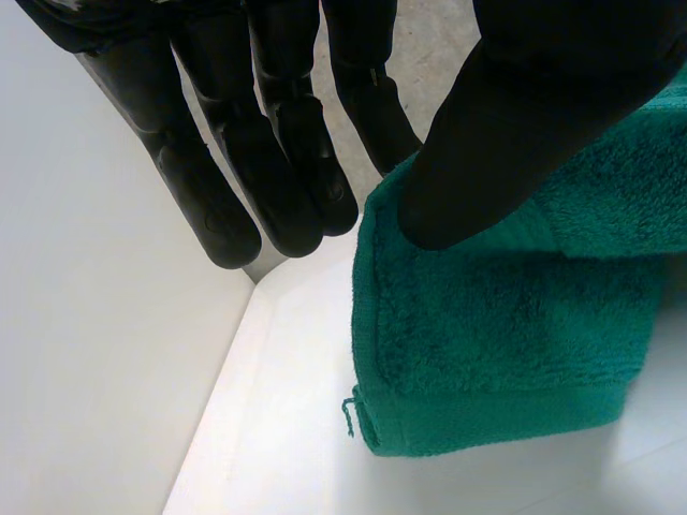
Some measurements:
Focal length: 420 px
| the surface at (77, 402) depth (from camera) | 316 millimeters |
| the surface at (184, 385) depth from viewpoint | 420 millimeters |
| the surface at (306, 440) or the surface at (136, 395) farther away | The surface at (136, 395) |
| distance from camera to the surface at (101, 390) | 340 millimeters |
